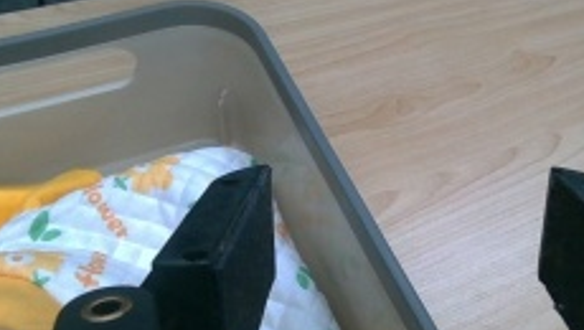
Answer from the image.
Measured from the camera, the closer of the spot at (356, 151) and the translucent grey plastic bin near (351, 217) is the translucent grey plastic bin near (351, 217).
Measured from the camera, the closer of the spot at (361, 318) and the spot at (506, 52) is the spot at (361, 318).
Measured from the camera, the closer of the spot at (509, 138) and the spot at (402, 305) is the spot at (402, 305).
